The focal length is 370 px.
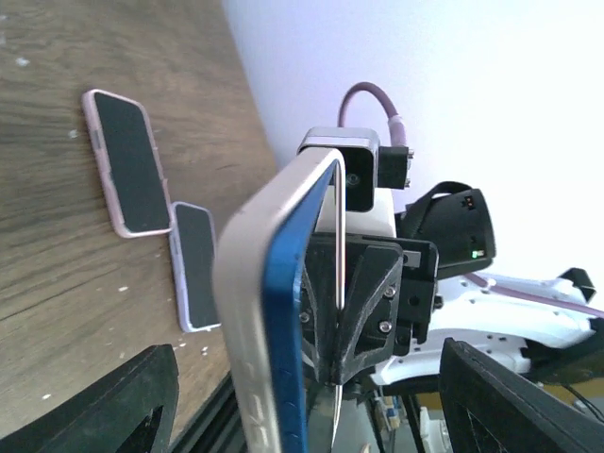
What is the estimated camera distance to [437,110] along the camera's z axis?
71.6 cm

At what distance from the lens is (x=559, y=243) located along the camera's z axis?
71.4cm

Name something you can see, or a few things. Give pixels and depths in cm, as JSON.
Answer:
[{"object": "pink case", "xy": [127, 160], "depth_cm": 37.9}]

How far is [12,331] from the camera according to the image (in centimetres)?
25.6

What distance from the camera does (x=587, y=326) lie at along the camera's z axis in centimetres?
36.8

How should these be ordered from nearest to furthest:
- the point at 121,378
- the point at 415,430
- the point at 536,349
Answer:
1. the point at 121,378
2. the point at 536,349
3. the point at 415,430

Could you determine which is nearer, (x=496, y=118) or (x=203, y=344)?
(x=203, y=344)

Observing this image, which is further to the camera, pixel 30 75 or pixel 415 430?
pixel 415 430

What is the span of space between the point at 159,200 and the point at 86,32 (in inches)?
7.50

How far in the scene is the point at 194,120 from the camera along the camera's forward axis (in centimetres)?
53.7

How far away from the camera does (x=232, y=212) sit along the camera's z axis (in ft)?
1.869

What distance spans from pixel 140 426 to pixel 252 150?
0.642 metres

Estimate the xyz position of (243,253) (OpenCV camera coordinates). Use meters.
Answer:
(-0.013, 0.005, 0.078)

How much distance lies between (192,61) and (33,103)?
0.309 meters

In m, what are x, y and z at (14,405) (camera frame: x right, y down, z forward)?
(-0.196, 0.118, 0.247)

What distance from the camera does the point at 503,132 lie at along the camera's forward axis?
2.275 ft

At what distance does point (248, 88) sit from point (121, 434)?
0.757 meters

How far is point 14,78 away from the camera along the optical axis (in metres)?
0.303
